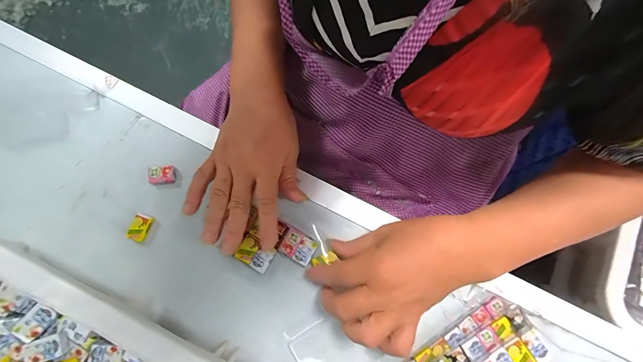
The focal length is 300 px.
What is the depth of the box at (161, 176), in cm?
30.9
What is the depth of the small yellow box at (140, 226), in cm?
29.5
